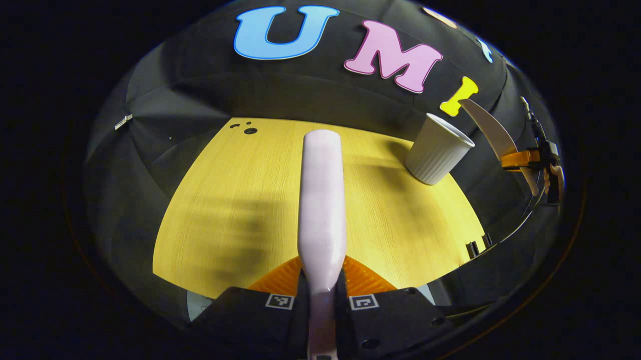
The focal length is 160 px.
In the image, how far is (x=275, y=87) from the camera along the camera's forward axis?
0.46 metres

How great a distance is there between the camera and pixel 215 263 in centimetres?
22.4

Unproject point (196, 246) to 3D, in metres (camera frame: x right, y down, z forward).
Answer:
(-0.259, 0.151, 0.233)

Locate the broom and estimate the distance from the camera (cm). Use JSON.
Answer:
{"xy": [322, 199], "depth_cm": 11.4}

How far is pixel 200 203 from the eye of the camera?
0.30m

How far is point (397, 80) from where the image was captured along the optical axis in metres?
0.42

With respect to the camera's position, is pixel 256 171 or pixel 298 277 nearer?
pixel 298 277

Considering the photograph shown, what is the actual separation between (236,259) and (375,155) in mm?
578

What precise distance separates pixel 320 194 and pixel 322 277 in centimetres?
6.8

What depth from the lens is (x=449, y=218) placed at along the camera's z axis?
16.57 inches

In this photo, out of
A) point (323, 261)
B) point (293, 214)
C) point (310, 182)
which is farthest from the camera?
point (293, 214)

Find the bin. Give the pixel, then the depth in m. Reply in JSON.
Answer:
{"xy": [437, 149], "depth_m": 0.414}

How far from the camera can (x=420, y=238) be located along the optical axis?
35.0 centimetres

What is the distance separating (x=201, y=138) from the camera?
571 mm

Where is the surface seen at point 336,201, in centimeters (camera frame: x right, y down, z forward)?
(1.2, 1.5, 11.5)

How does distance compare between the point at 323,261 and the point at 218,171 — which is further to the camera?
the point at 218,171

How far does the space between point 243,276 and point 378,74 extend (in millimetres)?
739

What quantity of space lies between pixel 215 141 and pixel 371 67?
626mm

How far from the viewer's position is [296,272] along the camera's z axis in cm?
10.4
